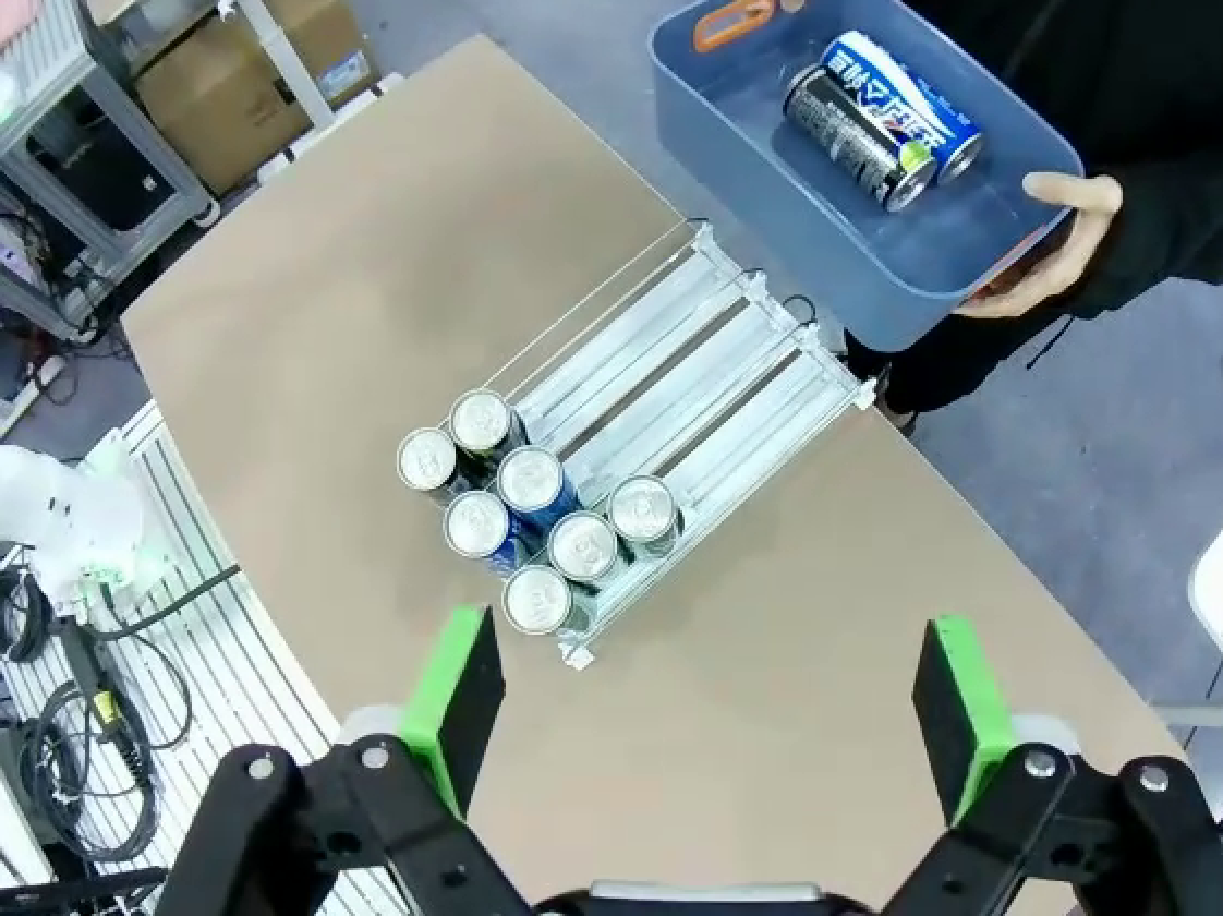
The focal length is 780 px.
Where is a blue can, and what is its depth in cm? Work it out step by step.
Location: (535, 489)
Opposite edges: (508, 508), (561, 468)
Span in pixels = sqrt((561 - 508)^2 + (508 - 468)^2) = 66 px
True span: about 5.0 cm
Distance = focal length * true span / span in pixels = 780 * 5.0 / 66 = 59.1 cm
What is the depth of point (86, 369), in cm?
170.5
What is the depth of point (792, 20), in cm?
56.4
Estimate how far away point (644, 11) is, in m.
2.015
